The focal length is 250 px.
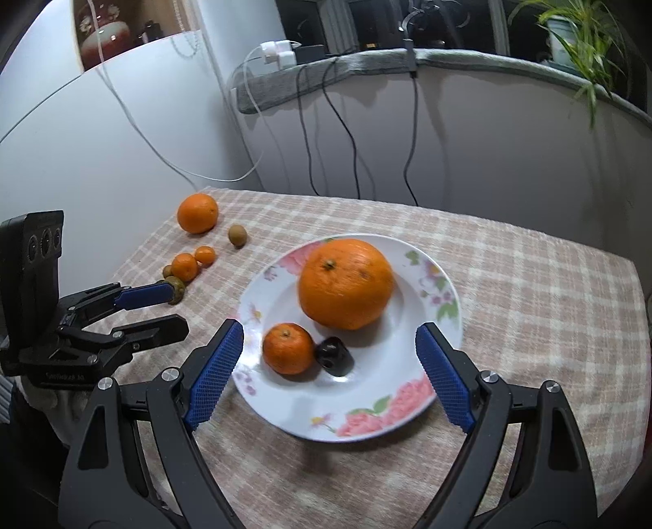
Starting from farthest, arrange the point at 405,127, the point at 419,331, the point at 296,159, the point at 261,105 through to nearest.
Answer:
the point at 296,159 > the point at 261,105 > the point at 405,127 > the point at 419,331

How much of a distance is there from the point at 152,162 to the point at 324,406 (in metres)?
0.534

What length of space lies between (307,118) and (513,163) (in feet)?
1.348

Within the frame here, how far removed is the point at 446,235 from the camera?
10.05 inches

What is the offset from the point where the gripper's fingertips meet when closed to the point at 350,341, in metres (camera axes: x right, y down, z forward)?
(0.017, 0.031, 0.064)

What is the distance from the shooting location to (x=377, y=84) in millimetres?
350

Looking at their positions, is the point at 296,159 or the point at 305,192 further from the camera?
the point at 305,192

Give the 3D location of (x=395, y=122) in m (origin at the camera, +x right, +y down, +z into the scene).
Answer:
(0.120, -0.241, 0.392)

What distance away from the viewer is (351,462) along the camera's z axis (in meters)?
0.125

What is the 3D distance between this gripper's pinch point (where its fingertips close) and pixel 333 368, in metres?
0.057

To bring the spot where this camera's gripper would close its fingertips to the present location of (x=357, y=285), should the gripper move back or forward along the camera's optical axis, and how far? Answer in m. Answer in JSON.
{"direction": "forward", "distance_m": 0.034}

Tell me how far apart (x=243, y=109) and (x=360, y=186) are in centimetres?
33.3

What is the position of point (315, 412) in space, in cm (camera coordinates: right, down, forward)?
(-0.8, 10.1, 14.1)

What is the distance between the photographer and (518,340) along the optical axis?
15.3cm

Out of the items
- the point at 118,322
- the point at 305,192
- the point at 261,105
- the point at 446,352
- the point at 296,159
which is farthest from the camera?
the point at 305,192

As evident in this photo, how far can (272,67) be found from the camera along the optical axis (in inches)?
17.37

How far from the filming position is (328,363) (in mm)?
166

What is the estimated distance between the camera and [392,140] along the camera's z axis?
0.422 meters

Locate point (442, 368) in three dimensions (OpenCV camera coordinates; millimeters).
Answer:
(44, 43, 83)

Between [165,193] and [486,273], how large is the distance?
0.581 meters

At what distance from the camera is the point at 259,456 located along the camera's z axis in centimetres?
13.6

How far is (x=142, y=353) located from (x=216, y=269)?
150 mm

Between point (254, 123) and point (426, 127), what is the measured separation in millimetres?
401

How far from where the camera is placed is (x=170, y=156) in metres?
0.436

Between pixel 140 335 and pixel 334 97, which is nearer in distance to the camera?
pixel 140 335

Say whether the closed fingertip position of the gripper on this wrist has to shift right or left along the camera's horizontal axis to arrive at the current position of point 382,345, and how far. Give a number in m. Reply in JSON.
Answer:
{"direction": "right", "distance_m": 0.042}

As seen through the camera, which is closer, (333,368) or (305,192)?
(333,368)
